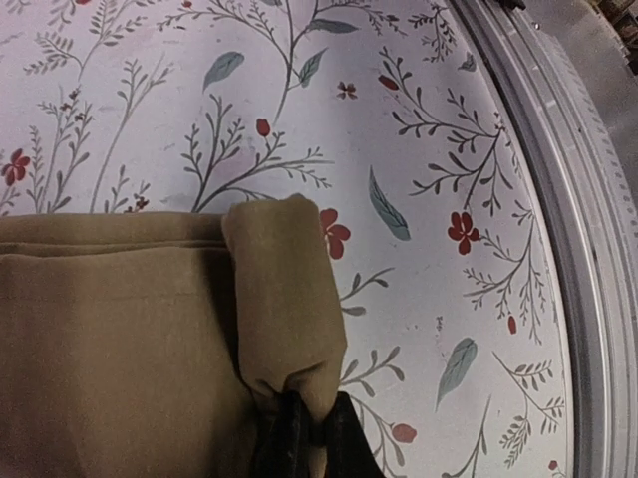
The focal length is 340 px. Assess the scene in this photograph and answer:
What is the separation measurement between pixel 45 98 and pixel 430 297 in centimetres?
17.7

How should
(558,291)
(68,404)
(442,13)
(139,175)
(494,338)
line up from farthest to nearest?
(442,13) > (558,291) > (494,338) > (139,175) > (68,404)

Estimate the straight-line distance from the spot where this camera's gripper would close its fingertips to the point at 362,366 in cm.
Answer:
2.3

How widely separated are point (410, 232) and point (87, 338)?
0.388ft

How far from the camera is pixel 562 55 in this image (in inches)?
9.78

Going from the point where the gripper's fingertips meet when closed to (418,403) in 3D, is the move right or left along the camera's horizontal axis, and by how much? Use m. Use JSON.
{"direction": "right", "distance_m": 0.037}

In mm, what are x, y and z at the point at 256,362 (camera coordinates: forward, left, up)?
(81, 15, -33)

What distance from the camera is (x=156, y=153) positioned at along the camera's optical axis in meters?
0.110

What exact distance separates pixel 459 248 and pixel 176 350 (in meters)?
0.114

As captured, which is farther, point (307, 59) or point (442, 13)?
point (442, 13)

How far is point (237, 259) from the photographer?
8.5cm

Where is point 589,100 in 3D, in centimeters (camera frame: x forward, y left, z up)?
(23.6, -26.3, 12.9)

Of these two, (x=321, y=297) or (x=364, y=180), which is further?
(x=364, y=180)

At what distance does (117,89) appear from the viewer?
0.112 metres

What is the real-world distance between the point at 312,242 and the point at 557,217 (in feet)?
0.598

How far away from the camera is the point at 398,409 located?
0.354ft

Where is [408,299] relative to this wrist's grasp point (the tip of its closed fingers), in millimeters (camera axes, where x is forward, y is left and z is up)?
(28, -34, 28)

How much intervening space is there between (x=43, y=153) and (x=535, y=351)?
0.745 ft

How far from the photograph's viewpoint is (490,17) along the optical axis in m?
0.218

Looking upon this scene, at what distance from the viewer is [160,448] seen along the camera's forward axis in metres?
0.077

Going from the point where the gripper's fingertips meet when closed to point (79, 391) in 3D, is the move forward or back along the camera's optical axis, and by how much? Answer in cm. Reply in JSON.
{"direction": "back", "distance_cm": 2.0}

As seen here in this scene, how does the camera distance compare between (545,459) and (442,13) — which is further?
(442,13)

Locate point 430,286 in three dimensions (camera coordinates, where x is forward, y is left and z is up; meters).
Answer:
(0.126, -0.044, -0.020)

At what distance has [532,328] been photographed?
136 millimetres

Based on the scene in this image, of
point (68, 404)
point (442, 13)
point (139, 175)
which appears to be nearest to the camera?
point (68, 404)

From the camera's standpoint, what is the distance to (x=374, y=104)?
0.145 meters

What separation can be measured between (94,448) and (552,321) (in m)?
0.199
